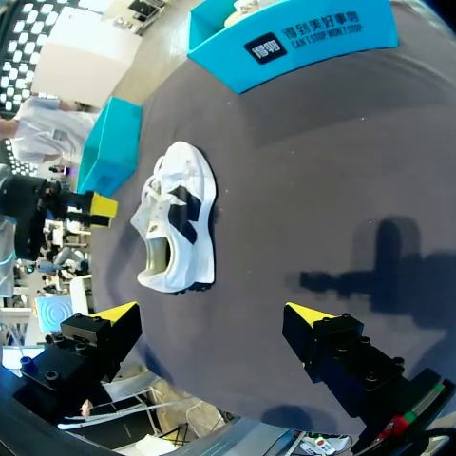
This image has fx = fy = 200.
- In an upside-down mirrored copy of this picture, flipped only top to bottom, which half holds the teal shoebox at column 109, row 156: right or left?
- left
- If the camera were focused on the shoe at column 171, row 218, would switching to the teal shoebox at column 109, row 156 mean focusing nearer?
- no
- Does the shoe at column 171, row 218 fail to be farther from the lens than the teal shoebox at column 109, row 156?
- yes
